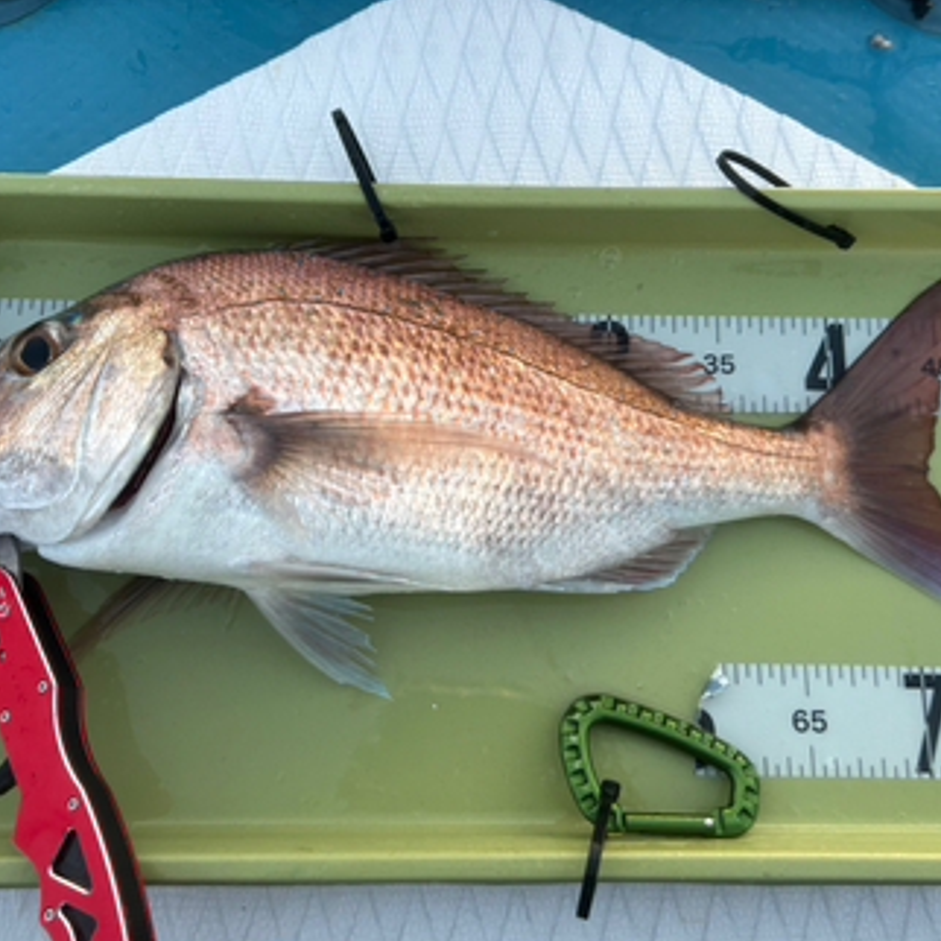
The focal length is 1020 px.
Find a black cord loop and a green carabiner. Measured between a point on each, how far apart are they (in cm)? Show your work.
Black cord loop: at (597, 846), depth ~ 41.8 cm
Green carabiner: at (670, 734), depth ~ 45.3 cm
Offset in the image plane ~ 5.1 cm
Depth offset = 45.3 - 41.8 = 3.5 cm
Straight-line distance = sqrt(offset in the image plane**2 + depth offset**2) = sqrt(5.1**2 + 3.5**2) = 6.2 cm
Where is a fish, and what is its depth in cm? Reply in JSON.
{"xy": [416, 442], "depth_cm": 43.8}
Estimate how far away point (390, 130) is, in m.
0.58
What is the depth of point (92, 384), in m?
0.43
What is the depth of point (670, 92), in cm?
59.3
